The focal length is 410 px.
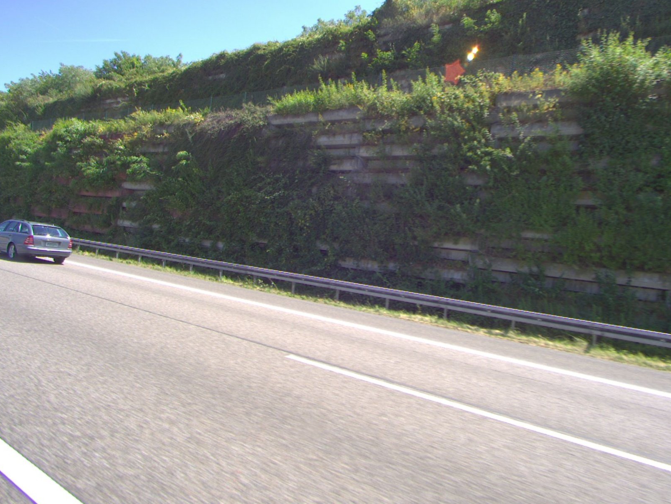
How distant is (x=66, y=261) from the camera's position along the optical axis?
15679 mm

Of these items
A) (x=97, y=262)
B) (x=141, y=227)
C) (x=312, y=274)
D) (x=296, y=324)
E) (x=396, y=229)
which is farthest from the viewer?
(x=141, y=227)

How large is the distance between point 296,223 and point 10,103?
185 ft

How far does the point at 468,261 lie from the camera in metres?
15.6

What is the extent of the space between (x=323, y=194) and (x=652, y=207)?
12265 millimetres

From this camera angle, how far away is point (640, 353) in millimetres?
11160

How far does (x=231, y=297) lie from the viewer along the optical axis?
1281 cm

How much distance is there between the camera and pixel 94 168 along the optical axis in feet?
97.5

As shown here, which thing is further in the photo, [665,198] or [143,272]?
[143,272]

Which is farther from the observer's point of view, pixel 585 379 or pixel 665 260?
pixel 665 260

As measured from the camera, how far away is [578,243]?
1321 centimetres

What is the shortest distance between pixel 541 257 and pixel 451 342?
6816mm

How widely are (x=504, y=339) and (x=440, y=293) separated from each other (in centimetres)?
411

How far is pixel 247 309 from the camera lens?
10.7 meters

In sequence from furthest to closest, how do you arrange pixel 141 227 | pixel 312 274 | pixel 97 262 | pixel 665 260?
pixel 141 227, pixel 97 262, pixel 312 274, pixel 665 260

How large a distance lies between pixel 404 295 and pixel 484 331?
267cm

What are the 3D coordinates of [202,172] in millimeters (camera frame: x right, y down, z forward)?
(-7647, -4381, 24153)

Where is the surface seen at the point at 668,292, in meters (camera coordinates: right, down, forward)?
(10.09, 1.19, 12.25)

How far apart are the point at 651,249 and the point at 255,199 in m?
16.2

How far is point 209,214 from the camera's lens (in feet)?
75.0

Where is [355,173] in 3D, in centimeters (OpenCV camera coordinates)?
(93, -345, 1894)

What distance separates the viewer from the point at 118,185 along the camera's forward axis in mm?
30355

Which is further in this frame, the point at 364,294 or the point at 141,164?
the point at 141,164
